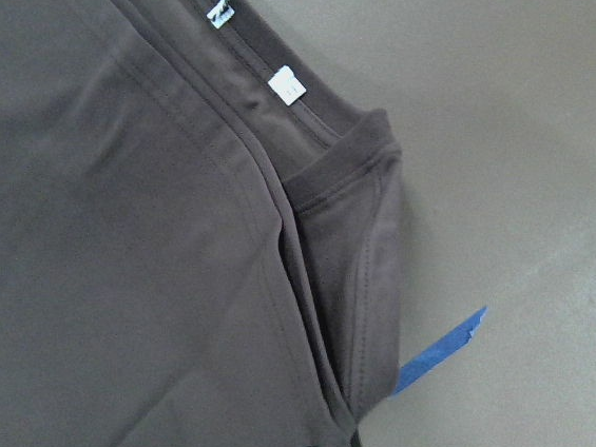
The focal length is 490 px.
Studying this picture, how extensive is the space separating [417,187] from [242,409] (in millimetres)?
150

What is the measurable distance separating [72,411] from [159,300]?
0.297 feet

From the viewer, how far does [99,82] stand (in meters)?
0.265

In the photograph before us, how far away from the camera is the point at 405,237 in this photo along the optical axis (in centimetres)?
25.8

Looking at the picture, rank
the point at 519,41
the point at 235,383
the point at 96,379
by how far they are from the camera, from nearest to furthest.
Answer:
the point at 519,41, the point at 235,383, the point at 96,379

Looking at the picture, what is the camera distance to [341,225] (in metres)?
0.250

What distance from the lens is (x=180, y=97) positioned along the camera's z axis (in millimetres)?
264

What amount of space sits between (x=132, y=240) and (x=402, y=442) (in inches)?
7.39

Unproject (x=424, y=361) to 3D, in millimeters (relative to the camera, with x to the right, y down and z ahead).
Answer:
(67, 73, 263)

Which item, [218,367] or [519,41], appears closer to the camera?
[519,41]

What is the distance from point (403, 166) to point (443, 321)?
84 millimetres

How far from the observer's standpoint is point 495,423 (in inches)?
10.32

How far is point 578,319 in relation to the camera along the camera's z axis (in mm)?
252

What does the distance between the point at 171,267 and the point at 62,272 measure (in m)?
0.069

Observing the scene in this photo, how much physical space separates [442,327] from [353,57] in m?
0.149

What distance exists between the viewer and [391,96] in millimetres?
251

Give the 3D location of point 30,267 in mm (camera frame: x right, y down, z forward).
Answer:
(-161, 26, 289)

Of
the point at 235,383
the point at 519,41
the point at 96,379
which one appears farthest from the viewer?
the point at 96,379

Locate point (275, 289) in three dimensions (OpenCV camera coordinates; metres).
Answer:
(-0.012, 0.034, 0.254)

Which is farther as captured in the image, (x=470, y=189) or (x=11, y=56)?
(x=11, y=56)

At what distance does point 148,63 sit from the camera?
0.262 meters

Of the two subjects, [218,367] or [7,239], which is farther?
[7,239]

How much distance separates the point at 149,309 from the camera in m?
0.280
